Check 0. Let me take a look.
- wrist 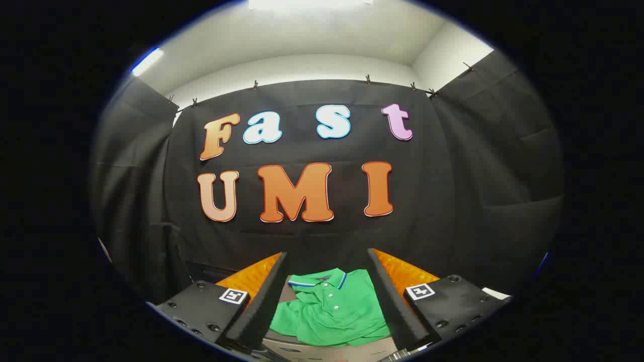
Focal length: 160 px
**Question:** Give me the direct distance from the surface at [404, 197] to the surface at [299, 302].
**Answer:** 73.9 cm

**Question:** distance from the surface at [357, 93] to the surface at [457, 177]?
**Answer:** 86.4 cm

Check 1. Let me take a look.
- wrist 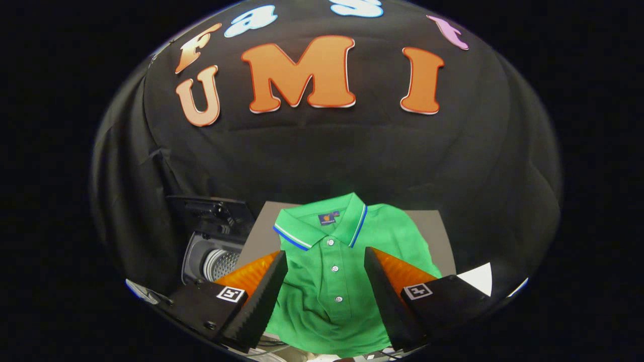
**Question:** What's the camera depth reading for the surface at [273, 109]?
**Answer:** 51.6 cm

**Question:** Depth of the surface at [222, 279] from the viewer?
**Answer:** 8.1 cm

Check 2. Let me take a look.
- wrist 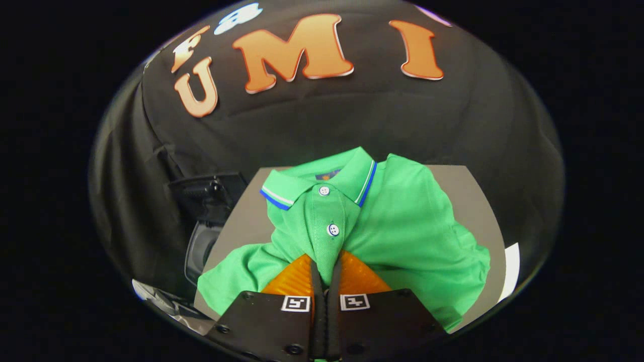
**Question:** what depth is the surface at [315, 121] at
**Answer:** 56.5 cm

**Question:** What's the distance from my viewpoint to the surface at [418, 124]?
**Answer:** 49.4 cm

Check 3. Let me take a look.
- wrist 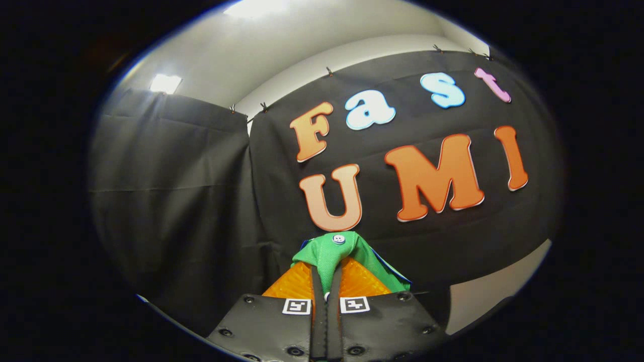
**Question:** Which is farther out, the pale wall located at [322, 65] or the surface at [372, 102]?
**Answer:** the pale wall located at [322, 65]

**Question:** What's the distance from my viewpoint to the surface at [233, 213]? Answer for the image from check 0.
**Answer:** 80.5 cm

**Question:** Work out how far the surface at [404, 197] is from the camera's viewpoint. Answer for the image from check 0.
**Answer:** 79.6 cm

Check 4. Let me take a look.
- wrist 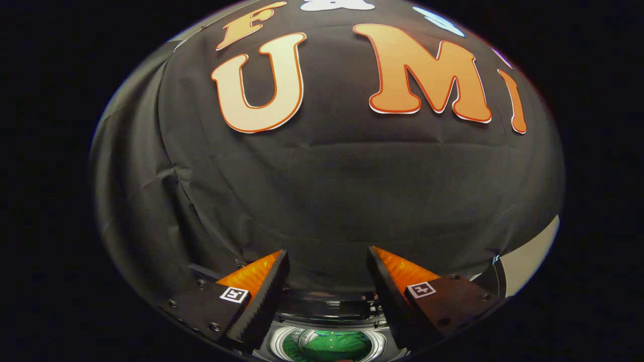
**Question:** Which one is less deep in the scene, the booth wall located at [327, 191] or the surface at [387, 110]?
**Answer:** the surface at [387, 110]

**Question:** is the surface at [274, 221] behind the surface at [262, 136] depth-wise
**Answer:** yes

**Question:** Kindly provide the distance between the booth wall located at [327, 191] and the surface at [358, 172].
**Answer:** 11.1 cm

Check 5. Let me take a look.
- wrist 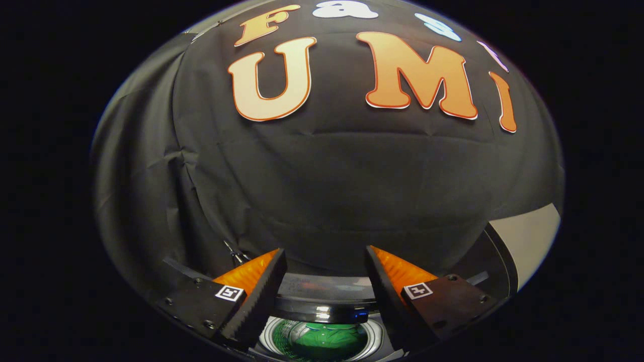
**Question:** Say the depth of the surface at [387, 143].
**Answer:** 42.5 cm

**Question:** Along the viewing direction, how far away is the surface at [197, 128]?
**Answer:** 46.5 cm

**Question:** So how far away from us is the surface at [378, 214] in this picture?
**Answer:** 53.9 cm

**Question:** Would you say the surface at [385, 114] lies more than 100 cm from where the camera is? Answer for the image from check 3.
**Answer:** no

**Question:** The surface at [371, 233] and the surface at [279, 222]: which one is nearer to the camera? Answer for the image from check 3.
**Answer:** the surface at [371, 233]

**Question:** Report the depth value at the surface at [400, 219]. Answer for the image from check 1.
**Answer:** 24.9 cm

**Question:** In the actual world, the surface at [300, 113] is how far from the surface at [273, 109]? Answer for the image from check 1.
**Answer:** 10.4 cm

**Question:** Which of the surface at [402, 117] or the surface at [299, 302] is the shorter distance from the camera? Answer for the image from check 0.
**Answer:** the surface at [299, 302]

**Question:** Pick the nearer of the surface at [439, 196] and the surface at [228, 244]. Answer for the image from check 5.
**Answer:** the surface at [439, 196]

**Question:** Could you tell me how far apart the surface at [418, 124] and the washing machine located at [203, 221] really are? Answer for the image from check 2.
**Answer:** 94.1 cm

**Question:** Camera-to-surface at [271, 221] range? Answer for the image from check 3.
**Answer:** 90.9 cm

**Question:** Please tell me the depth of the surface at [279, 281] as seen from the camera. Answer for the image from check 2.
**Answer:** 9.1 cm

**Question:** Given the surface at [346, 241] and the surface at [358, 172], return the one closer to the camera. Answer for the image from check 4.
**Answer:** the surface at [358, 172]

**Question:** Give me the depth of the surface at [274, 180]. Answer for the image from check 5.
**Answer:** 55.5 cm

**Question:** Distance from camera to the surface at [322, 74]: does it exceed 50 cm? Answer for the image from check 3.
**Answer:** yes

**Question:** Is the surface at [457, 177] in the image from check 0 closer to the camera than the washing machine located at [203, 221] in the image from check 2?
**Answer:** no

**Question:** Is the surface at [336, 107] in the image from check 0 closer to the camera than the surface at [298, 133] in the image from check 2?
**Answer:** no

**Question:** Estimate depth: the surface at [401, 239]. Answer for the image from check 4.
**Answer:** 51.9 cm

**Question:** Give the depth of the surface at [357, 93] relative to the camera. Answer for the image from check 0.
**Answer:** 88.0 cm

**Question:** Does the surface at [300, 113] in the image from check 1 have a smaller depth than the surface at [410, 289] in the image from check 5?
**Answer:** no

